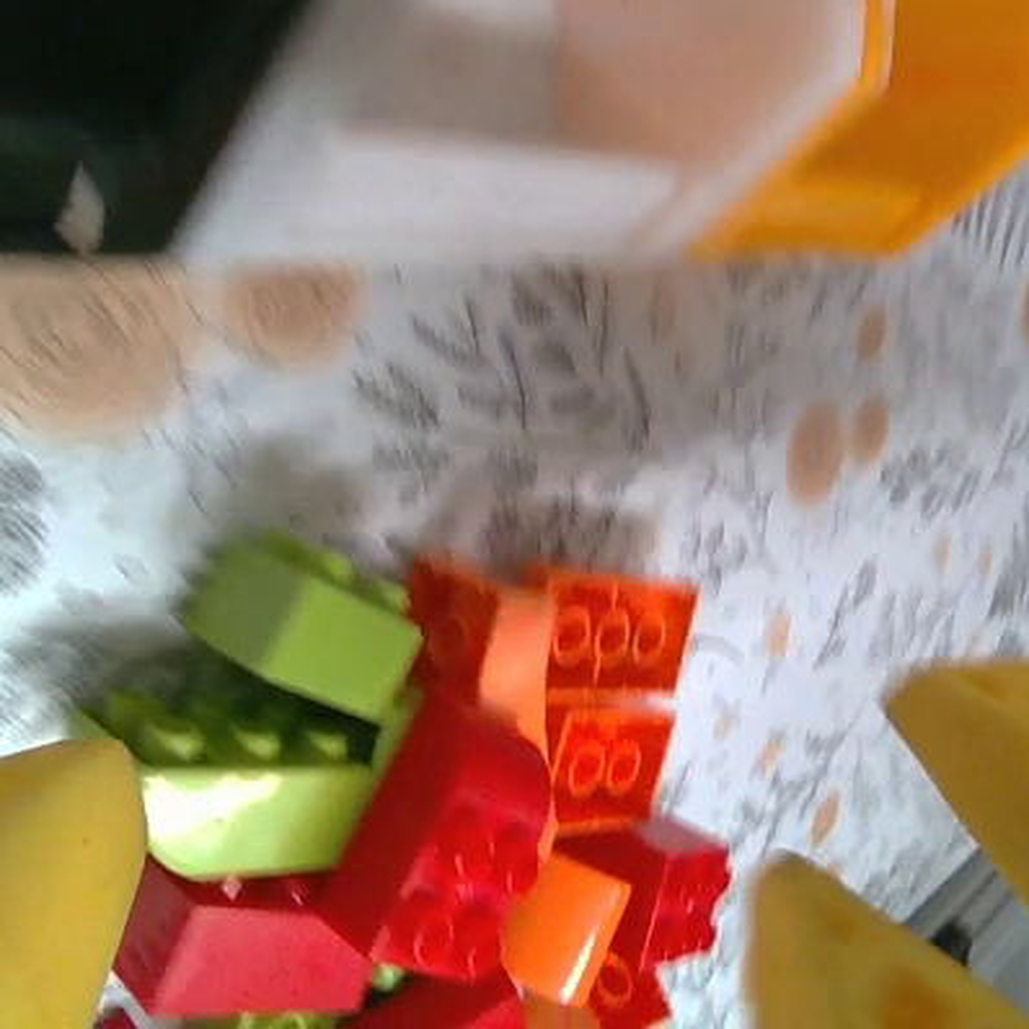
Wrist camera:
If the robot shifts sideways to the camera's left, does it go toward or away from the yellow-green lego at (283,608)?

toward

With the camera held level facing south, which way from centre lies the yellow-green lego at (283,608), west or east?

east

